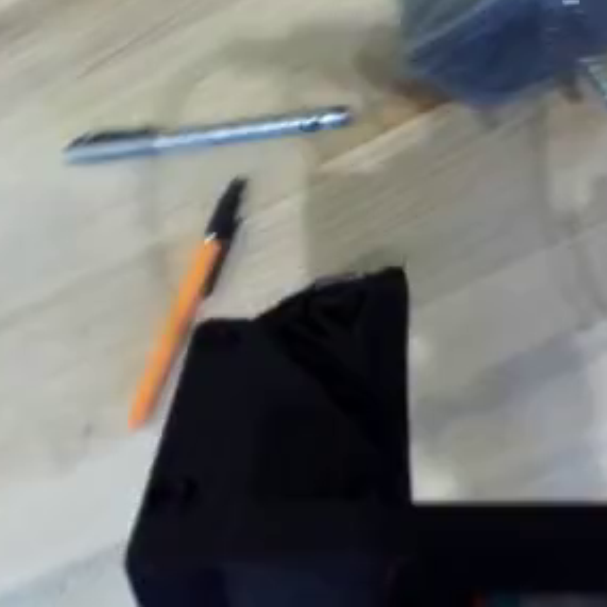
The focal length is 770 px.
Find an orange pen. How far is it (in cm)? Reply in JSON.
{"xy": [197, 286], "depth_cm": 39.9}
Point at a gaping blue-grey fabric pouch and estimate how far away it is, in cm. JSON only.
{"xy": [518, 1], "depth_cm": 31.0}
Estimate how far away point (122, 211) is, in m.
0.40
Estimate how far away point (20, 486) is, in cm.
41.8
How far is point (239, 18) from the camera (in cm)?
39.0
